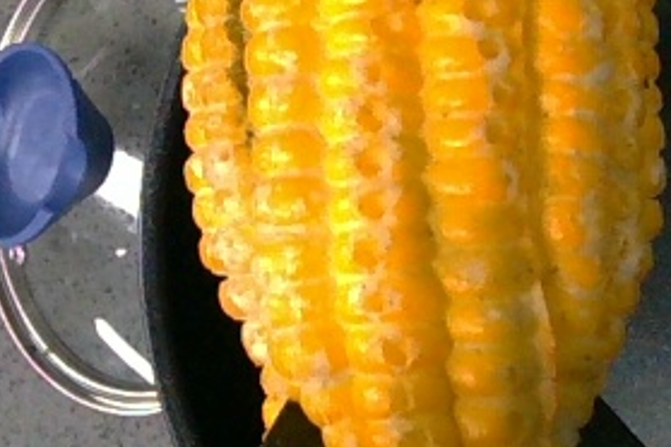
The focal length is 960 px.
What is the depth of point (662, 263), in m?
0.222
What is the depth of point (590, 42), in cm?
8.2
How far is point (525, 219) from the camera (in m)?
0.078
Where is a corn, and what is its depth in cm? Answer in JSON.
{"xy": [422, 99], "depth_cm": 7.9}
